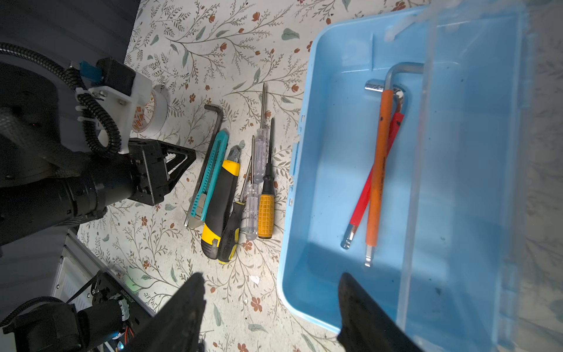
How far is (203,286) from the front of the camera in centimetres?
9.2

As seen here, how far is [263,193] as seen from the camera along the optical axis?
27.4 centimetres

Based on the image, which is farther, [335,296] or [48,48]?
[48,48]

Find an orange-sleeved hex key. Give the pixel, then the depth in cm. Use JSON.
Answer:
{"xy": [379, 170], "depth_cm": 21.0}

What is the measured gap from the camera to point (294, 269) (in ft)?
0.710

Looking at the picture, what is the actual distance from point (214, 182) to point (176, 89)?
21.8cm

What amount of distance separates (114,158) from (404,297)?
281mm

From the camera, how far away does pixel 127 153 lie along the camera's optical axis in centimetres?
22.3

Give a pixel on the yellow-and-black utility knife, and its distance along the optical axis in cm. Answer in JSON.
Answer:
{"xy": [219, 201], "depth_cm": 30.6}

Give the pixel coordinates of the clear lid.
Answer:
(475, 182)

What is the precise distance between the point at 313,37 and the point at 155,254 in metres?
0.440

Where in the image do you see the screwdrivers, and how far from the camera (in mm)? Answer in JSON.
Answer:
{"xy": [260, 158], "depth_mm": 287}

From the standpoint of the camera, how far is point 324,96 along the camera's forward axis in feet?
0.803

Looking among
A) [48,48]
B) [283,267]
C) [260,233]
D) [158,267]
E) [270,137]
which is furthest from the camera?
[48,48]

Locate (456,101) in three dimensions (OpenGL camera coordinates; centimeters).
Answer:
(19.1, 6.8, -20.3)

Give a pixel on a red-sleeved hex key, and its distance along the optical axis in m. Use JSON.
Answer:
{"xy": [365, 198], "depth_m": 0.224}

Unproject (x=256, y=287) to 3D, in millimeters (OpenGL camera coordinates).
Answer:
(-21, -152, -277)

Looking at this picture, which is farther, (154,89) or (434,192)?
(154,89)

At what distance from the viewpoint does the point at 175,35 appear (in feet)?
1.406

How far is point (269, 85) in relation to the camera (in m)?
0.308

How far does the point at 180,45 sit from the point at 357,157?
417 mm

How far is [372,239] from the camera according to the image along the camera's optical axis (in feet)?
0.673
